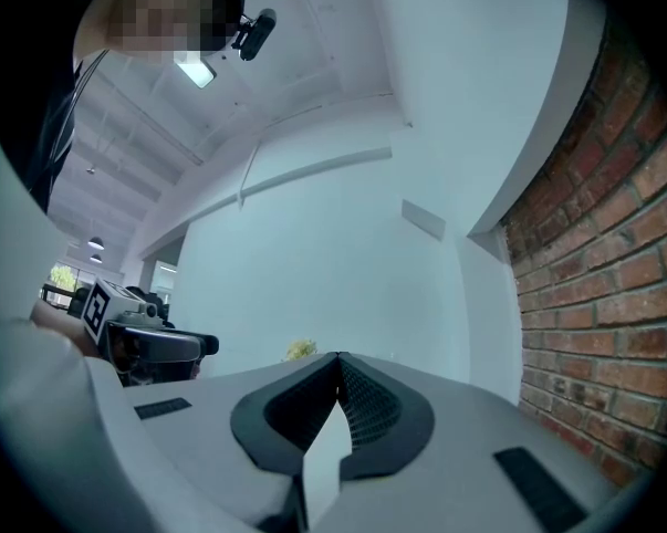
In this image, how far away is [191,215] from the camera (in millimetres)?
1648

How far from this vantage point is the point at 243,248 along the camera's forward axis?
1151 millimetres

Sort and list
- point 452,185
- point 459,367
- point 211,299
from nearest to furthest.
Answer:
point 459,367 < point 452,185 < point 211,299

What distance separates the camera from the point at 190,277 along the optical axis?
4.432 feet

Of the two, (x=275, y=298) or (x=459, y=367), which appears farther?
(x=275, y=298)

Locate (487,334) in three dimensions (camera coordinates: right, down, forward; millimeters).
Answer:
(512, 230, 410)

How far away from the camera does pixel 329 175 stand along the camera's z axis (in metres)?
1.071

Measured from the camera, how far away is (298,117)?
1445 mm

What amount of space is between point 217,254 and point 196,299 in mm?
443

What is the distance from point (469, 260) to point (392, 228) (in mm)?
405

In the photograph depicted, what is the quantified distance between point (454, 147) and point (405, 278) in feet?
1.877

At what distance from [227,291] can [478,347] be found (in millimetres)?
1426

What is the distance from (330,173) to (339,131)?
447 millimetres

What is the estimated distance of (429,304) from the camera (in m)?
0.646

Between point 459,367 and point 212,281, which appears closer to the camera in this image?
point 459,367

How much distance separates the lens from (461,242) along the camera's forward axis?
0.522m

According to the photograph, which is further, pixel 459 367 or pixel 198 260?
pixel 198 260

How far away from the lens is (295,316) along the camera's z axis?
84.9 centimetres

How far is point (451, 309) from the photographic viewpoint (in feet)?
1.902

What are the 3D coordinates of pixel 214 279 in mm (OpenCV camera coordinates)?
(-967, 103, 1192)

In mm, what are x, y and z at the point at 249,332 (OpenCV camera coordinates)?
(-515, 401, 924)

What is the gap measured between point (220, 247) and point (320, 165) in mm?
1048

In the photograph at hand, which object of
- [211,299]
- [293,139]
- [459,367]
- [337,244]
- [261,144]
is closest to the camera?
[459,367]
